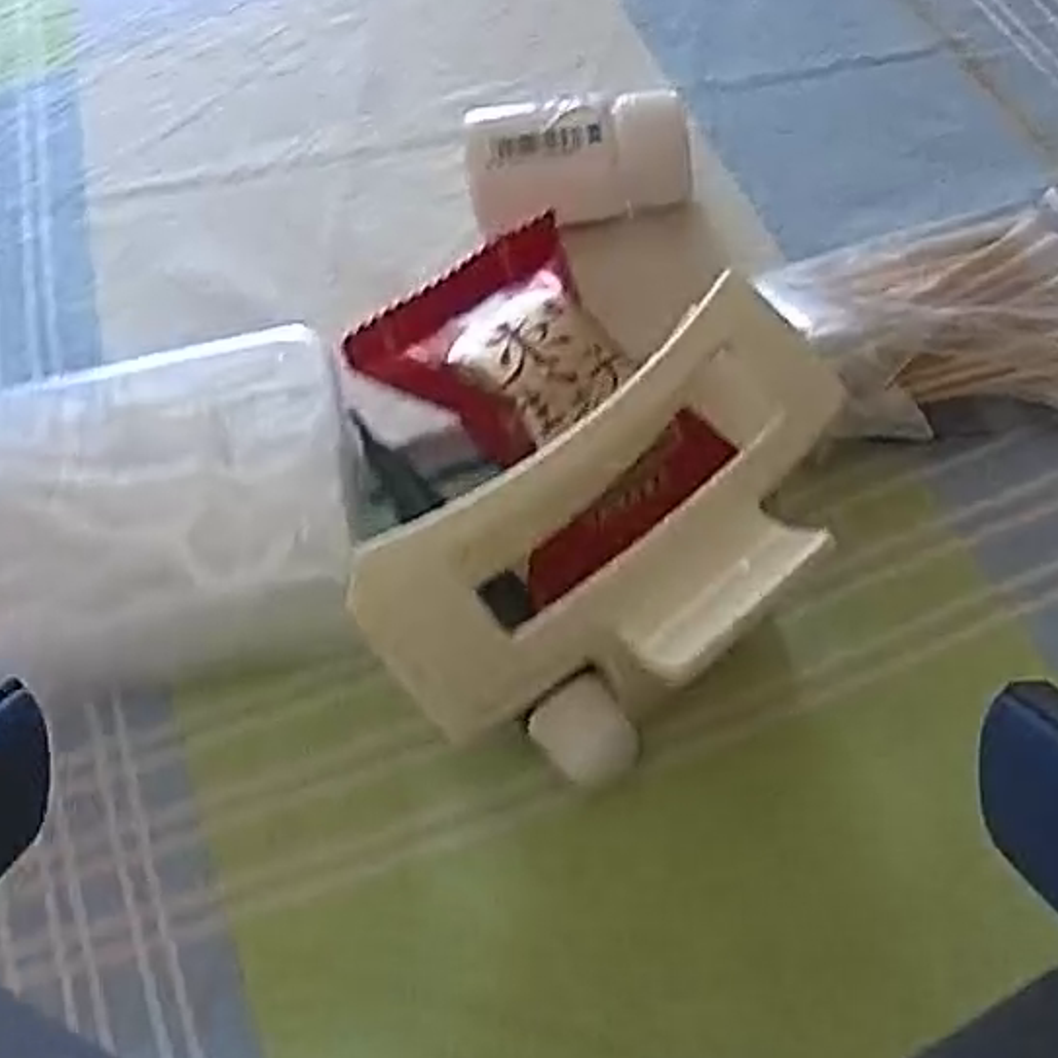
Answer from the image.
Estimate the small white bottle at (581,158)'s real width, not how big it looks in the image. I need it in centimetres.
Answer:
approximately 2.7 centimetres
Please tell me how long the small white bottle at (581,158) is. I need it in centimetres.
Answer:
approximately 4.7 centimetres
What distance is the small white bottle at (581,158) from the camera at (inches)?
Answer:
approximately 11.7 inches
